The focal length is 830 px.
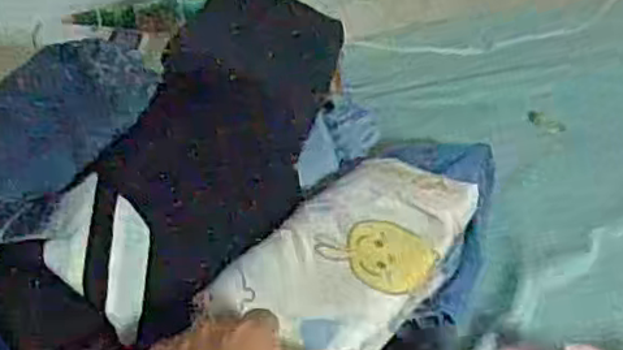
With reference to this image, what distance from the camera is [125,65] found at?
636 mm

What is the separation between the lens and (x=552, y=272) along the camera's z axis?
29.27 inches

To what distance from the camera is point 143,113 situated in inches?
24.56

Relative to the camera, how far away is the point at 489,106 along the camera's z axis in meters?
0.93

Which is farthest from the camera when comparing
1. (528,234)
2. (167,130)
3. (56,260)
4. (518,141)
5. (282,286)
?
(518,141)

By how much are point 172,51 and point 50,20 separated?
44.7 cm

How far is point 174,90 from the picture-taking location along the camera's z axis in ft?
2.13

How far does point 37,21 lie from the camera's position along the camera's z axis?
1024mm

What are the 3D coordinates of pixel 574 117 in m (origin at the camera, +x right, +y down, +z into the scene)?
(0.284, -0.061, 0.934)

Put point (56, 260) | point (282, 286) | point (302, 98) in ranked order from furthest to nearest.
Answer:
1. point (302, 98)
2. point (282, 286)
3. point (56, 260)

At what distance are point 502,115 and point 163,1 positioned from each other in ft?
1.39

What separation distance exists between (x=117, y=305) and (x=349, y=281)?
0.16 meters

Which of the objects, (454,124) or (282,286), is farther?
(454,124)

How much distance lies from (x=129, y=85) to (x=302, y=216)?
167mm

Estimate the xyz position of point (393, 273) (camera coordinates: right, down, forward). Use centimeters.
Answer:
(5.7, 7.0, 58.7)

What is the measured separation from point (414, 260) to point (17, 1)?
662 mm

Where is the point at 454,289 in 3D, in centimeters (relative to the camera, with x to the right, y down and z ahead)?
(11.8, 9.5, 69.7)

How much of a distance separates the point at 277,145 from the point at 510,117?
1.146 feet

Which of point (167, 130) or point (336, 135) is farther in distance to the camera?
point (336, 135)

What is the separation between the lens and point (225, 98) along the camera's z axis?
67.3 cm

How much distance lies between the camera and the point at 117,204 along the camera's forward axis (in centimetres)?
53.2

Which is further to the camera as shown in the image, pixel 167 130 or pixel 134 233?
pixel 167 130

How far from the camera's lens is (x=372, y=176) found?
0.65 metres
